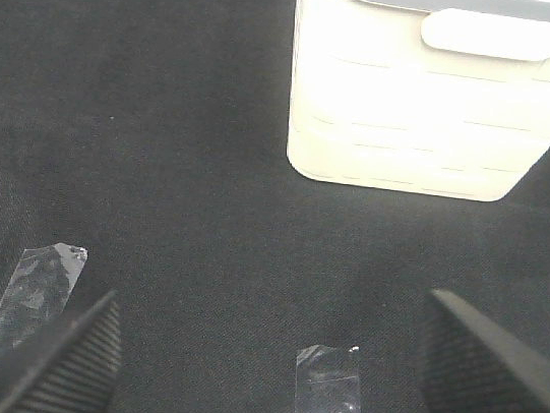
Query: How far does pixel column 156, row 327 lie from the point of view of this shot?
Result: The distance between the lens and pixel column 156, row 327 is 36.6 cm.
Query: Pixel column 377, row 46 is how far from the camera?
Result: The range from the camera to pixel column 377, row 46 is 33.8 cm.
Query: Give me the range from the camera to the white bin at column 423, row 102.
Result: The depth of the white bin at column 423, row 102 is 37.5 cm.
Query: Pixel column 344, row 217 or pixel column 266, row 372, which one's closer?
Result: Weighing pixel column 266, row 372 against pixel column 344, row 217 for camera distance, the nearer is pixel column 266, row 372.
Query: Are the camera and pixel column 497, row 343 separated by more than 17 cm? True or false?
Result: False
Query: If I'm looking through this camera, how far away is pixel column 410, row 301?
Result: Along the camera's viewing axis, pixel column 410, row 301 is 40.1 cm out.
